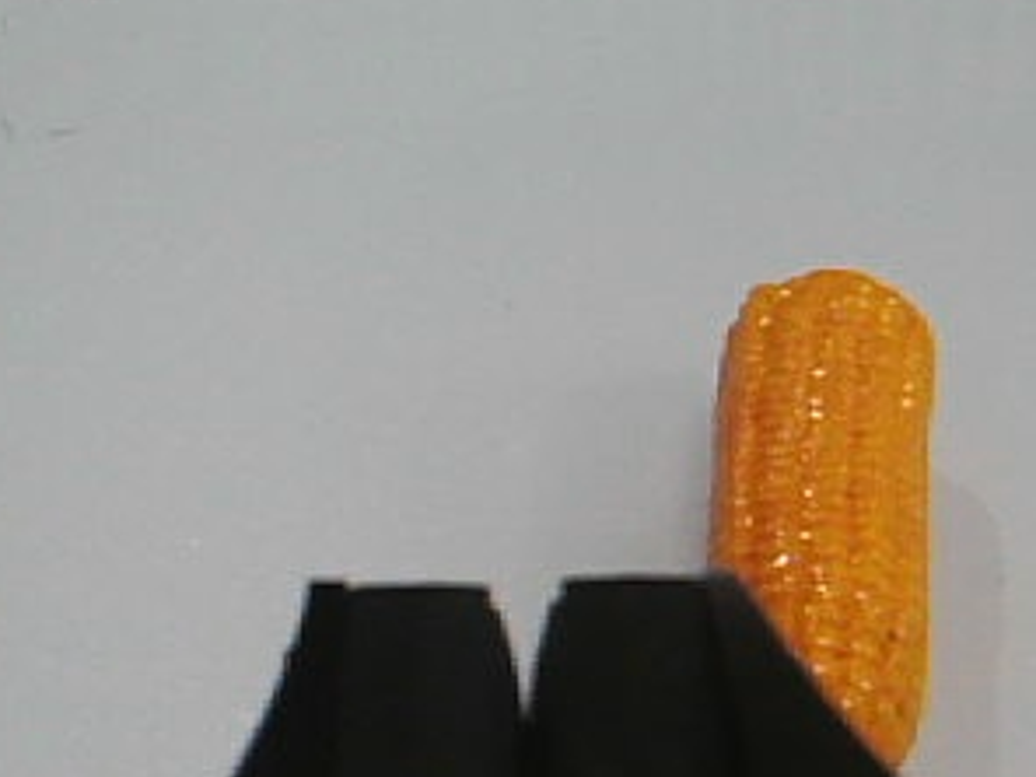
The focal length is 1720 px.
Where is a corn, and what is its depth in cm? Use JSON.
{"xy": [827, 498], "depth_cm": 31.9}
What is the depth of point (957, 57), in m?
0.563
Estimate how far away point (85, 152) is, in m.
0.548
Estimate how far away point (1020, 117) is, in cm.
52.4
